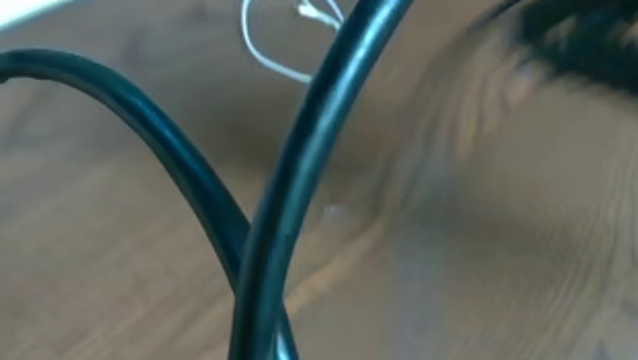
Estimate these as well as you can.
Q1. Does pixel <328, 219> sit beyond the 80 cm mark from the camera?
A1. no

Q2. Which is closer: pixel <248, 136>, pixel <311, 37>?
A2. pixel <248, 136>

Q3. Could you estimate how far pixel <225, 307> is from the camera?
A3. 45.7 cm

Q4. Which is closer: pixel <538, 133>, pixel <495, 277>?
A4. pixel <495, 277>

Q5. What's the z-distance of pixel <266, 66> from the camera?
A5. 61.5 cm

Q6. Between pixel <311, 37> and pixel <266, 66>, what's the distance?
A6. 7.0 cm

